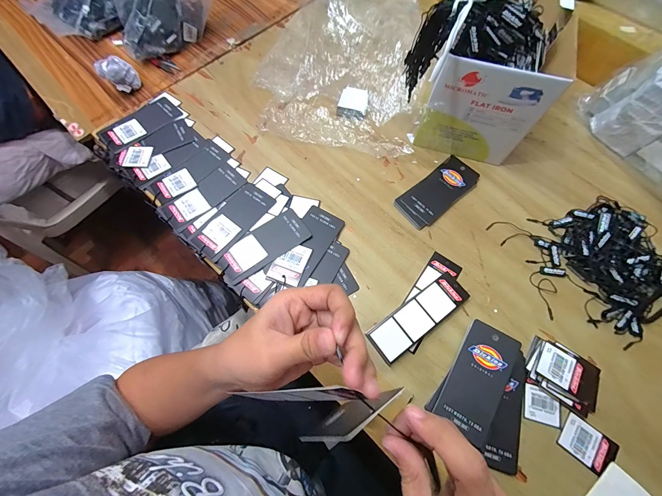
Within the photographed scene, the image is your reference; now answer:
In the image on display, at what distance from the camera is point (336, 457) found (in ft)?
1.687

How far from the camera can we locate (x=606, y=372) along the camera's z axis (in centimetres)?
30.9

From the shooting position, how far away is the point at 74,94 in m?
0.467

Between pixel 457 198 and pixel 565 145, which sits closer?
pixel 457 198

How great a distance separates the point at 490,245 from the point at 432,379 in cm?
18.0

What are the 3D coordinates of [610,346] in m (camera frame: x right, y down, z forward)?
(0.309, 0.110, 0.320)

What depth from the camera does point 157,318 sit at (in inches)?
29.06

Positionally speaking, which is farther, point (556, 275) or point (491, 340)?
point (556, 275)

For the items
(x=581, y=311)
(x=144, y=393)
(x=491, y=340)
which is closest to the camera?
(x=144, y=393)

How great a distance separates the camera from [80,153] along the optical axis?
81.6cm

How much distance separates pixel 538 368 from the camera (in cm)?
30.0

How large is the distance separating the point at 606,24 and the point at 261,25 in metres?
0.541

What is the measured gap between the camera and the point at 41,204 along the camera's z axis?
0.886 meters

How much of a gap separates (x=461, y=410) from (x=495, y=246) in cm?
19.6

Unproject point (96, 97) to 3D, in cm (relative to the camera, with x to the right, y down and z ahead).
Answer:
(-36.9, -23.7, 45.7)

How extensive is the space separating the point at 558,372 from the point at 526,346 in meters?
0.034

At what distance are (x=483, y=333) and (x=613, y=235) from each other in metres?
0.207

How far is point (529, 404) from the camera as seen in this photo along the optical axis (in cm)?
29.8

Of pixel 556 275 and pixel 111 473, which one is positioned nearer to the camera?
pixel 111 473

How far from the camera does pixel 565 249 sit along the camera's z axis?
357 millimetres

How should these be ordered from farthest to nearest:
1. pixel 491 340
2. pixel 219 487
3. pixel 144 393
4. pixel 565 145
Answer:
pixel 565 145, pixel 491 340, pixel 144 393, pixel 219 487

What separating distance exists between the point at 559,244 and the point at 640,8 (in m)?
0.394

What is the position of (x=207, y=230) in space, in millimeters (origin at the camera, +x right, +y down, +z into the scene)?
(-150, -22, 353)
